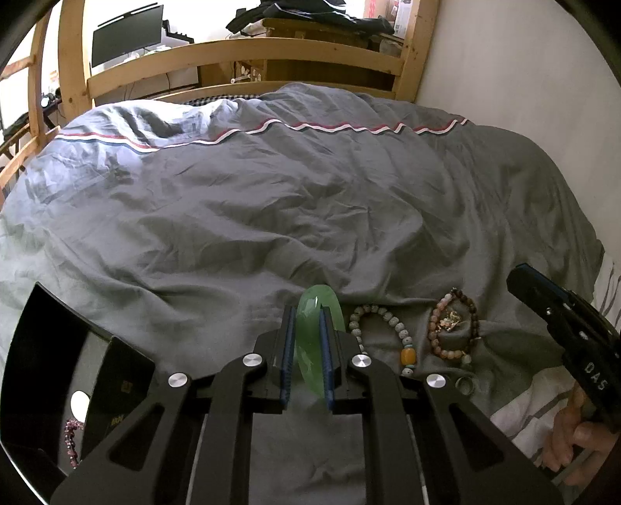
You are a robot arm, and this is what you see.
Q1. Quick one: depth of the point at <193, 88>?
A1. Maybe 1253 millimeters.

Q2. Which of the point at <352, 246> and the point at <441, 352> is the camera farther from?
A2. The point at <352, 246> is deeper.

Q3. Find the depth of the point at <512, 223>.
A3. I'd estimate 305 millimeters.

